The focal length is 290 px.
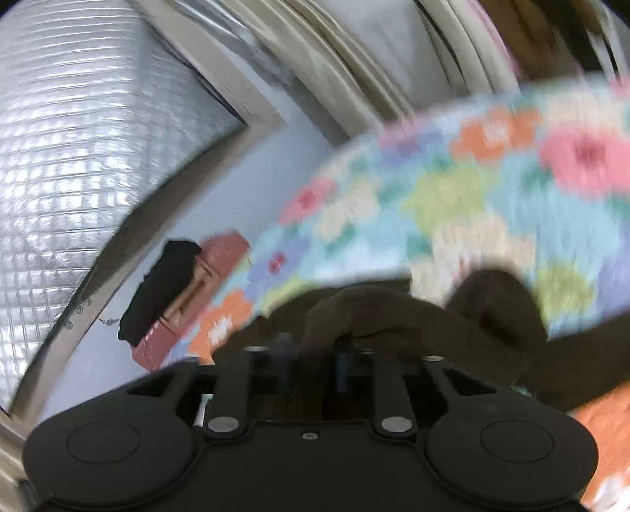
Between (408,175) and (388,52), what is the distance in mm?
1025

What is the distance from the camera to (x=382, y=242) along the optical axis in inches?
12.24

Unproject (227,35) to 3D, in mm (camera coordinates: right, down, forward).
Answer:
(-312, -921, 823)

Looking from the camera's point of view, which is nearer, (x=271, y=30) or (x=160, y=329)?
(x=160, y=329)

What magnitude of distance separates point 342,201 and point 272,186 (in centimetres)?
75.1

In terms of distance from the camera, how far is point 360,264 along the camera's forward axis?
312 mm

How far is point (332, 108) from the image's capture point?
3.166ft

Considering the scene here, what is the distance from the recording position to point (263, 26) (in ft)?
2.46

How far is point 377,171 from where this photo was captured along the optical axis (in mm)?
426

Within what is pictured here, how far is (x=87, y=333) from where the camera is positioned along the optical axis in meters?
0.74

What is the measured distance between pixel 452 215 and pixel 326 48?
94.8 cm

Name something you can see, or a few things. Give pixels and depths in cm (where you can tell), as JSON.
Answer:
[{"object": "flowered sheet", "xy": [452, 196], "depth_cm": 27.9}, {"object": "reddish-brown case", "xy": [184, 299], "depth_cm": 66.2}, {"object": "brown garment", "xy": [393, 315]}, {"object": "ribbed glass window", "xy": [79, 138]}]

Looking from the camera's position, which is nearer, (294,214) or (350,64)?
(294,214)

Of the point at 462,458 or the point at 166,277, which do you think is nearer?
the point at 462,458

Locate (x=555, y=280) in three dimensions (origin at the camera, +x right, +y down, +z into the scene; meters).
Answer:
(0.170, 0.004, 0.149)

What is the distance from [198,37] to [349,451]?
54.21 inches

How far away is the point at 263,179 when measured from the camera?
3.598 ft

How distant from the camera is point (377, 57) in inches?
39.06
